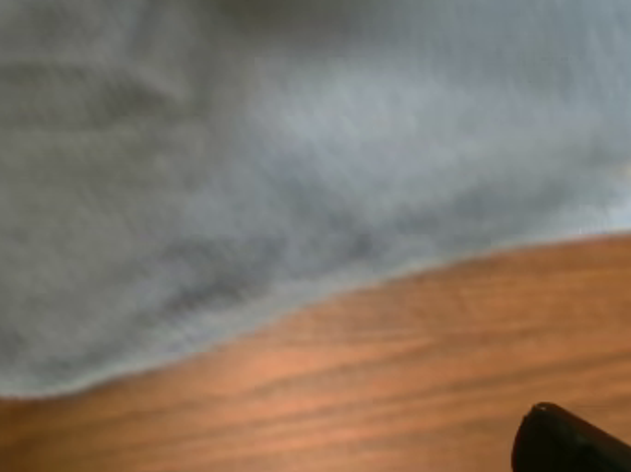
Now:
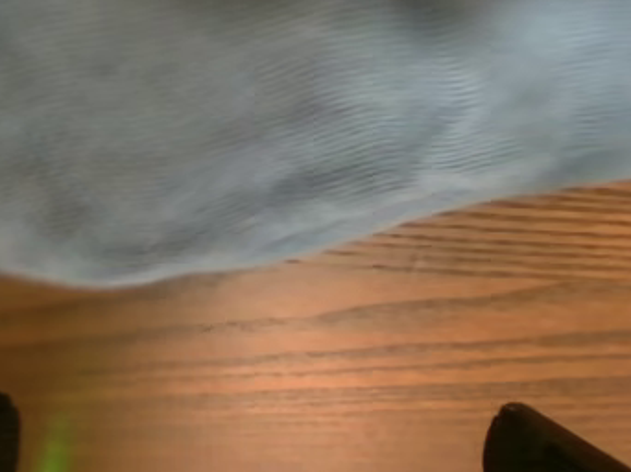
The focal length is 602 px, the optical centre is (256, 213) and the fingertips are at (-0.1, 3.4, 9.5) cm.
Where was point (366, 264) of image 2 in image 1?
[280, 343]
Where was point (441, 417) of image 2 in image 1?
[384, 466]
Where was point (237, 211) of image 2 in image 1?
[139, 326]
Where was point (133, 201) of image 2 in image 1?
[58, 330]
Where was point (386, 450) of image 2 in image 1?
out of view
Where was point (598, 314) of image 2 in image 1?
[488, 360]
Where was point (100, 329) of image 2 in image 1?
[66, 425]
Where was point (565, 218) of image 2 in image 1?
[431, 287]
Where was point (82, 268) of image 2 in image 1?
[25, 383]
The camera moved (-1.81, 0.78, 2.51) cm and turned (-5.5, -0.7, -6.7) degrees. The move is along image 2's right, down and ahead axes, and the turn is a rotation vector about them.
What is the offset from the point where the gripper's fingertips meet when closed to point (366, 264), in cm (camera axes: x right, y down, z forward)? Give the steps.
In image 1: (280, 343)
Lens distortion: small
Corrected for the turn = (280, 343) rotated by (5.5, 0.7, 6.7) degrees = (275, 286)
Disparity in x = 275 − 366 = -91 px
Pixels from centre = 275 − 256 = 19 px
Depth = (focal length × move right − pixels from centre × move ahead) / disparity = (602 × (-1.81) − 19 × 2.51) / (-91) = (-1089.62 − 47.69) / (-91) = -1137.31 / (-91) = 12.5 cm
Right of the camera = (x − centre x) × depth / focal length = (366 − 256) × 12.5 / 602 = 2.3 cm
Down from the camera = (y − centre y) × depth / focal length = (264 − 213) × 12.5 / 602 = 1.1 cm
From the fingertips = (right, down, depth) − fingertips = (2.3, 1.1, 12.5) − (-0.1, 3.4, 9.5) = (2.4, -2.3, 3.0) cm
Is that point where the fingertips would close? no
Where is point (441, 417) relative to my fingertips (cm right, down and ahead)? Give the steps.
In image 1: (384, 466)
Lens distortion: small
Corrected for the turn = (384, 466) rotated by (5.5, 0.7, 6.7) degrees = (361, 414)
Disparity in x = 361 − 441 = -80 px
Pixels from centre = 361 − 256 = 105 px
Depth = (focal length × move right − pixels from centre × move ahead) / disparity = (602 × (-1.81) − 105 × 2.51) / (-80) = (-1089.62 − 263.55) / (-80) = -1353.17 / (-80) = 16.9 cm
Right of the camera = (x − centre x) × depth / focal length = (441 − 256) × 16.9 / 602 = 5.2 cm
Down from the camera = (y − centre y) × depth / focal length = (417 − 213) × 16.9 / 602 = 5.7 cm
From the fingertips = (right, down, depth) − fingertips = (5.2, 5.7, 16.9) − (-0.1, 3.4, 9.5) = (5.3, 2.3, 7.4) cm
Is that point where the fingertips would close? no
